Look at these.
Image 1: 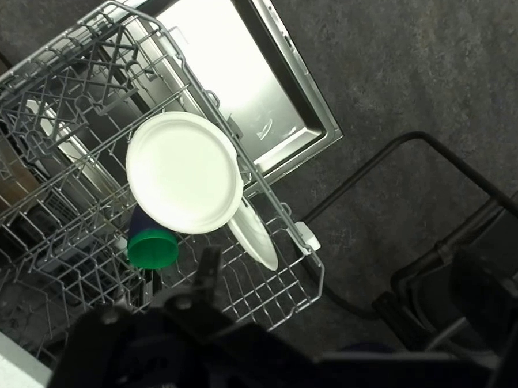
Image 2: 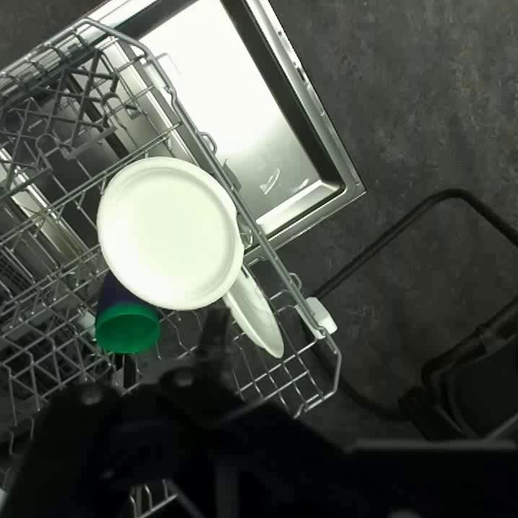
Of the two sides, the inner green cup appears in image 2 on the left.
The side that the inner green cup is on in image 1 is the left.
